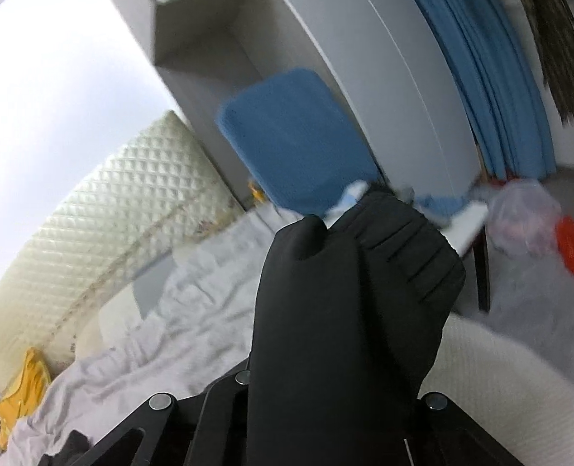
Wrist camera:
<question>how far between the spot at <102, 251> and the blue chair @ <297, 140>
No need to be exact. Tell me briefly.</question>
<answer>Looks like 85 centimetres.</answer>
<question>Can you measure the spot at <362, 134> to the spot at <192, 150>? No need to be exact. Tell me briefly.</question>
<answer>About 64 centimetres apart.</answer>
<question>How far from the spot at <488, 194> is the spot at <195, 331>? No need to be exact. Tell me briefly.</question>
<answer>140 centimetres or so.</answer>
<question>Distance of the blue chair @ <297, 140> from the lens? No need to be exact. Tell me briefly.</question>
<answer>Looks like 74 centimetres.</answer>
<question>Find the distance between the spot at <432, 70> and the spot at <227, 175>. No need to be exact. Tell me briefly.</question>
<answer>Roughly 101 centimetres.</answer>
